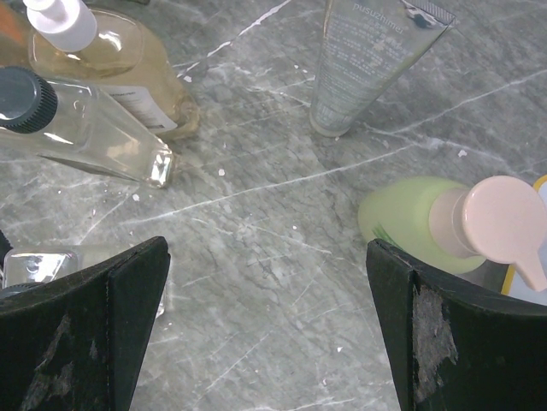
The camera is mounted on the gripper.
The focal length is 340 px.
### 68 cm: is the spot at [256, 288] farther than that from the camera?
no

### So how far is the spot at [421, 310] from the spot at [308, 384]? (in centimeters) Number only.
29.3

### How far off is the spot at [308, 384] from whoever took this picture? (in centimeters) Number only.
34.4

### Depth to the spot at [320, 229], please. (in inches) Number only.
14.2

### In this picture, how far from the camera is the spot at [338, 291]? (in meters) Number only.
0.354

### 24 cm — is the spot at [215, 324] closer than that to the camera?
no

